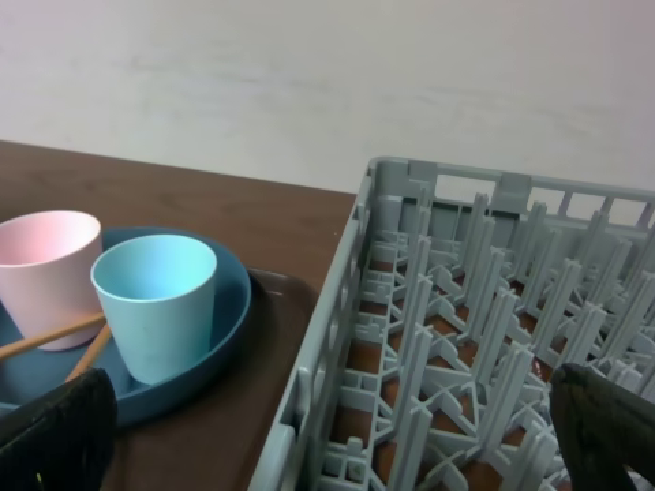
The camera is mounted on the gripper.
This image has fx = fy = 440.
[request] Is the gripper going to be short of the brown tray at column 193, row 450 even after moving 20 centimetres in the direction it points?
[reply] Nope
[request] What's the left-right and up-down distance between where the gripper is pointing and the brown tray, in cm? Answer in a sentence.
[reply] Translate 8.0 centimetres to the left and 15.4 centimetres down.
